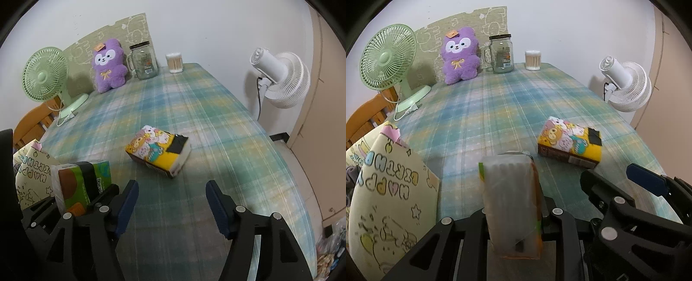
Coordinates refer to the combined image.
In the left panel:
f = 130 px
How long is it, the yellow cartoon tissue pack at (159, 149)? Approximately 7.7 centimeters.
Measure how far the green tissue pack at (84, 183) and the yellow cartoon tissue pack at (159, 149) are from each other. Roughly 9.3 centimeters in a straight line.
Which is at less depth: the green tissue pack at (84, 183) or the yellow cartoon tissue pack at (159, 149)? The green tissue pack is in front.
